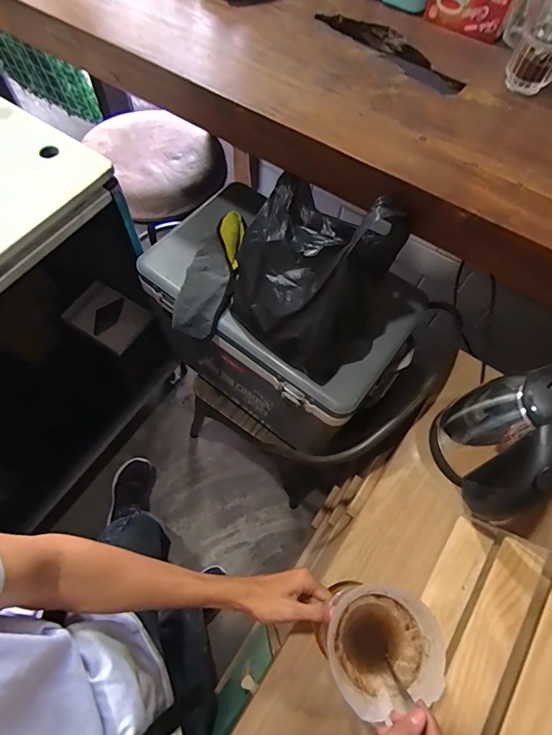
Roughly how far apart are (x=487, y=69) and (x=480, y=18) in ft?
0.268

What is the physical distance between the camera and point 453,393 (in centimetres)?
73.8

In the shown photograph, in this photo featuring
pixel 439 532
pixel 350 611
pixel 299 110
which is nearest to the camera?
pixel 350 611

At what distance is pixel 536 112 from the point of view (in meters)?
0.576

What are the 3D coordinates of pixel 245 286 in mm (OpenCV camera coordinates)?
(-50, -130, 662)

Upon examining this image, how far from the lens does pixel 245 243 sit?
0.648 meters

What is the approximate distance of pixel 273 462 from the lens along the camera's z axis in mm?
1364

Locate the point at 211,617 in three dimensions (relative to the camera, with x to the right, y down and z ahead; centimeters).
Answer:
(-18.5, 70.9, 119.1)

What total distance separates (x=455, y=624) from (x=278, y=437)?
1.761ft

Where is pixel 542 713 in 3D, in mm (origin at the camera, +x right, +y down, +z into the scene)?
(299, 389, 481)

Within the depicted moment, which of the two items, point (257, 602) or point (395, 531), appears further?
point (395, 531)

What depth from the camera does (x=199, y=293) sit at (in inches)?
28.53

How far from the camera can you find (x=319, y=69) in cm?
60.0

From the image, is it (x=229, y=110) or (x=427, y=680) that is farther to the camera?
(x=229, y=110)

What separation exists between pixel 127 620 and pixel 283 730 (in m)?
0.246

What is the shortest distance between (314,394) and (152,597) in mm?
366

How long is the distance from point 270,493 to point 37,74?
1537mm

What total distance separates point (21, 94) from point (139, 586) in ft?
5.841

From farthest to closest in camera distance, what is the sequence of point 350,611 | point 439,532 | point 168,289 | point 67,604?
point 168,289, point 439,532, point 350,611, point 67,604

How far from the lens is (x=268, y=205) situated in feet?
2.009

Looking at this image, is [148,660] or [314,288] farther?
[314,288]

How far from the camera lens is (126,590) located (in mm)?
442

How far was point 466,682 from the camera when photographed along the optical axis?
521 millimetres
